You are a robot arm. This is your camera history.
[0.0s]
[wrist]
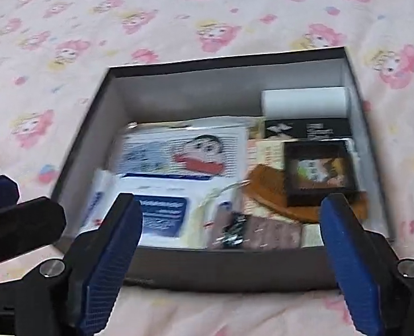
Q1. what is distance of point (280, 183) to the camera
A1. 0.341 metres.

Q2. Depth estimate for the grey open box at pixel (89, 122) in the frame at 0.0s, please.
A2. 0.385 metres.

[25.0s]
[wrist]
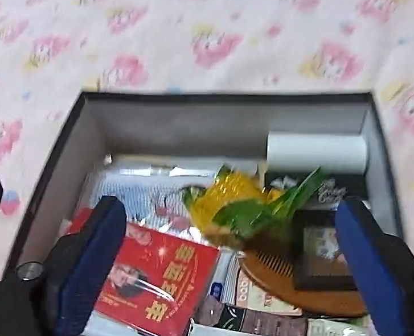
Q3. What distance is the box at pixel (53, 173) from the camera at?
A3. 0.303 metres.

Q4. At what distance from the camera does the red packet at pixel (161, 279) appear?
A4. 0.266 metres.

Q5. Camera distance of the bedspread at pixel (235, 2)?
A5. 0.597 metres.

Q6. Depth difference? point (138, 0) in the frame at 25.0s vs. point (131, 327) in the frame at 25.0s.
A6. 0.388 metres.

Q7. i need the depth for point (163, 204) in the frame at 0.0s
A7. 0.341 metres.

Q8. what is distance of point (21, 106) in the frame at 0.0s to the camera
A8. 0.581 metres.

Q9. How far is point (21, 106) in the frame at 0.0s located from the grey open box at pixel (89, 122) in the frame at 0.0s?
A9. 0.292 metres.

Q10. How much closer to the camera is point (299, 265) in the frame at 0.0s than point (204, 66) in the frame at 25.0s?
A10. 0.232 metres.

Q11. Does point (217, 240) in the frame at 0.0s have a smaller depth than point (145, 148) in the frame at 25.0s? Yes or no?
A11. Yes.

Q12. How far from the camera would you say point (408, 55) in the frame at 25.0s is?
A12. 0.425 metres.

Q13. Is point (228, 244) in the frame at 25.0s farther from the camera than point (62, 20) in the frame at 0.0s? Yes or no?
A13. No.

